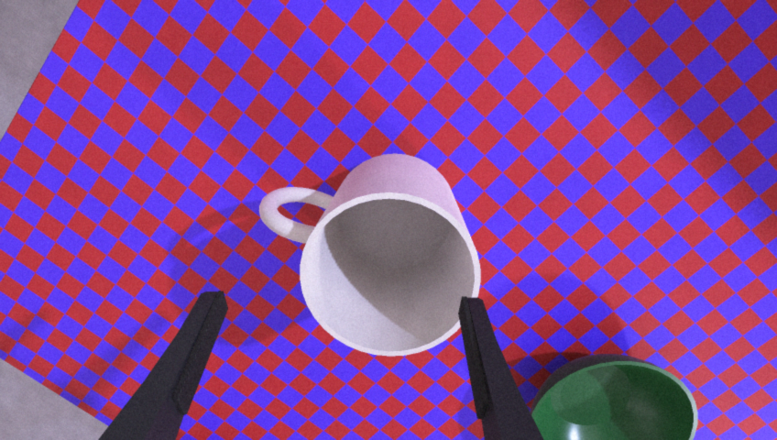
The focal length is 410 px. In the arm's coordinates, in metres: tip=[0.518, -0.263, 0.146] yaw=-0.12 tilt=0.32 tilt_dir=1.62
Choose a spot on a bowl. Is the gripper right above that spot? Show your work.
Bowl: at (614, 401)
Where the gripper would land: (377, 182)
Offset right in the image ≈ 0.206 m
Offset up in the image ≈ -0.183 m
Image right, in the arm's axes = (cos(yaw), sin(yaw)) = (cos(-0.12), sin(-0.12)) = (0.993, -0.120)
Image up, in the arm's axes = (-sin(yaw), cos(yaw)) = (0.120, 0.993)
Move = offset right × image right + offset up × image up = 0.206 × (0.993, -0.120) + (-0.183) × (0.120, 0.993) = (0.183, -0.206) m
Target = tip + move = (0.518, -0.263) + (0.183, -0.206) = (0.701, -0.469) m
Length of the move = √(0.183² + (-0.206)²) = 0.276 m
Lined up (within 0.02 m)? 0.276 ≥ 0.02, so no
